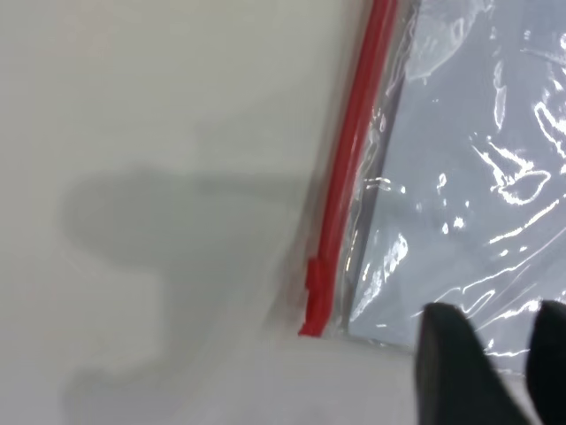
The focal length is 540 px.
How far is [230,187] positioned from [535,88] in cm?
12.5

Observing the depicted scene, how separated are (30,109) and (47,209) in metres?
0.035

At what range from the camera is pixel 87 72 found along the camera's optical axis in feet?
0.627

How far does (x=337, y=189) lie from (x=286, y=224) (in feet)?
0.075

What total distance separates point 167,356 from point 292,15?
0.134m

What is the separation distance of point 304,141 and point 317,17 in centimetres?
4.7

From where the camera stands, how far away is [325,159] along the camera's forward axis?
0.206m

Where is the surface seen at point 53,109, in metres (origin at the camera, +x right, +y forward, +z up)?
(-0.081, 0.189, 0.038)

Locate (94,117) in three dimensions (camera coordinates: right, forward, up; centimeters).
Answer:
(-6.8, 19.2, 3.6)

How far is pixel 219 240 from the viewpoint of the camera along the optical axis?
19.9 centimetres

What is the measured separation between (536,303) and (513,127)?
70mm

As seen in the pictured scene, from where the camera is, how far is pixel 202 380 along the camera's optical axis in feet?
0.650

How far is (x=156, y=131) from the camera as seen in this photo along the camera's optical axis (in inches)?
7.69

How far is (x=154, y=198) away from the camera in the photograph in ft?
0.641

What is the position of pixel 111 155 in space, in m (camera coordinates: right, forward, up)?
(-0.063, 0.193, 0.023)

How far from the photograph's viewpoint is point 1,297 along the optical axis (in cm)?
18.6

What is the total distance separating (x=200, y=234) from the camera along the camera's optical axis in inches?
7.80

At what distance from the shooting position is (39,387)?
18.8 centimetres
